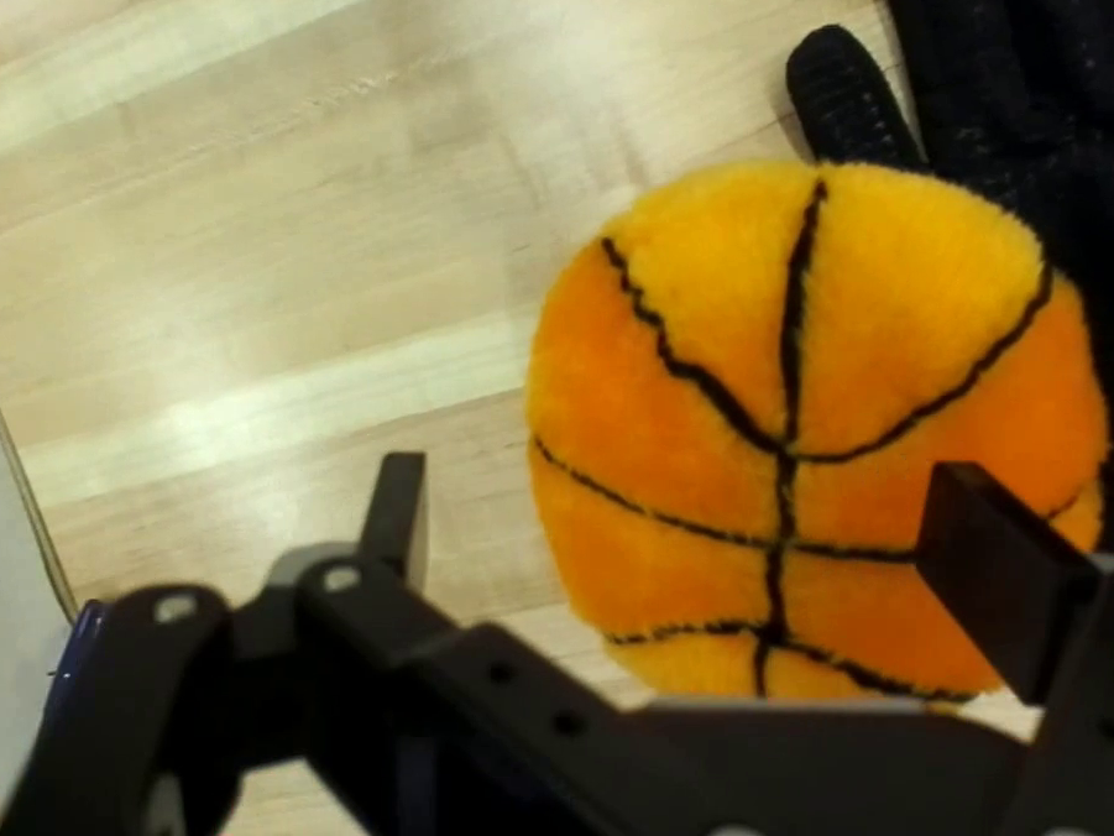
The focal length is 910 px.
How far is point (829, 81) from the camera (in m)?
0.236
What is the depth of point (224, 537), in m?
0.342
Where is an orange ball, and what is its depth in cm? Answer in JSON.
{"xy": [815, 330], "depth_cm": 16.9}
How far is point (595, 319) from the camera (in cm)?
19.2
